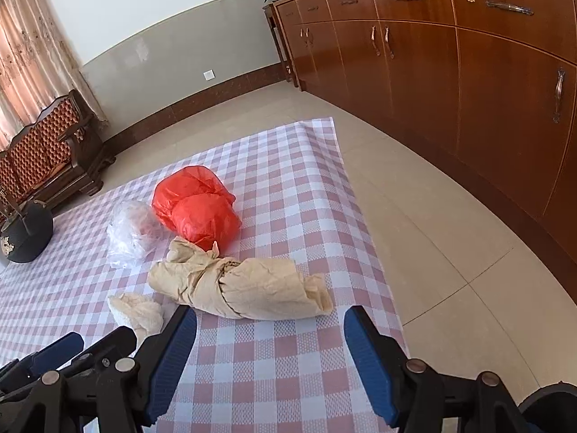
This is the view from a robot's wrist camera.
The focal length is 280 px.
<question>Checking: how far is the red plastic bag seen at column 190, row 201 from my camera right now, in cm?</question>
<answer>23.9cm</answer>
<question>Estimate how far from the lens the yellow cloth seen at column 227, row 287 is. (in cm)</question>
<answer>17.2cm</answer>
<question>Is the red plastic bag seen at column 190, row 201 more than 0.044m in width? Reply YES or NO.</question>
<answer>YES</answer>
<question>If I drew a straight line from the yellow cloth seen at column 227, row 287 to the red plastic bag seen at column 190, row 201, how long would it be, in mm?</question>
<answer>104mm</answer>
